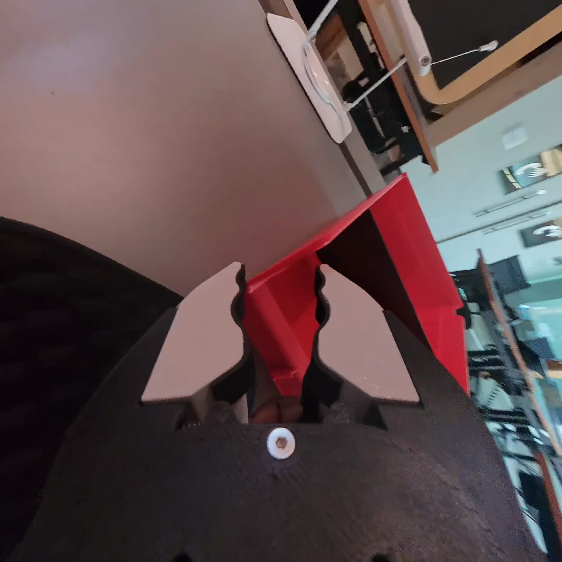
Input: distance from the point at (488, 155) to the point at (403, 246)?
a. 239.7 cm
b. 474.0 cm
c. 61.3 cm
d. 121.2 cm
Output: b. 474.0 cm
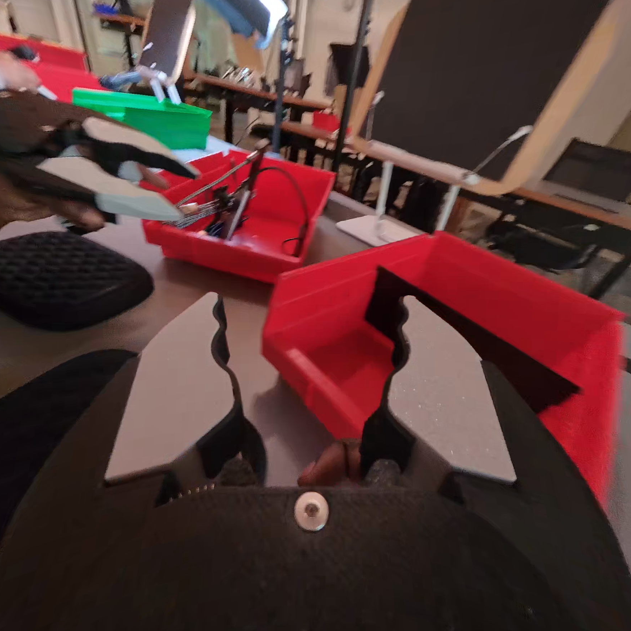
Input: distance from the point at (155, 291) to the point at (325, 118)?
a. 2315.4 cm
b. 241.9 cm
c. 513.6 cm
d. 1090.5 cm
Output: b. 241.9 cm
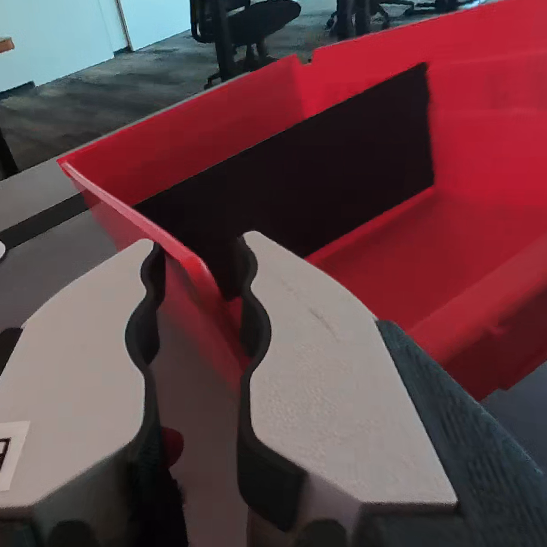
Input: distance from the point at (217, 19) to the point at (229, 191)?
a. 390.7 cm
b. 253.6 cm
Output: b. 253.6 cm
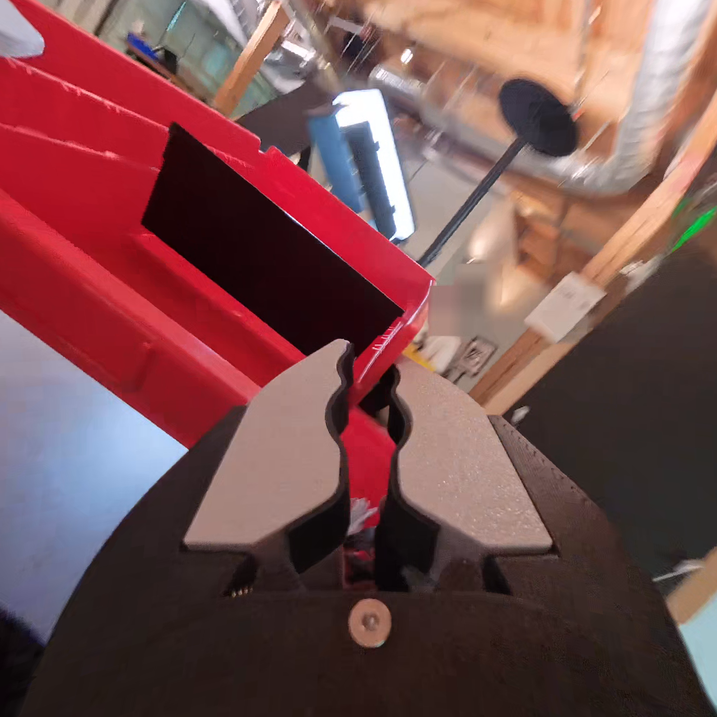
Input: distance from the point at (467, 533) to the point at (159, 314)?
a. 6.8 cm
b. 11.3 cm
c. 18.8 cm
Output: b. 11.3 cm
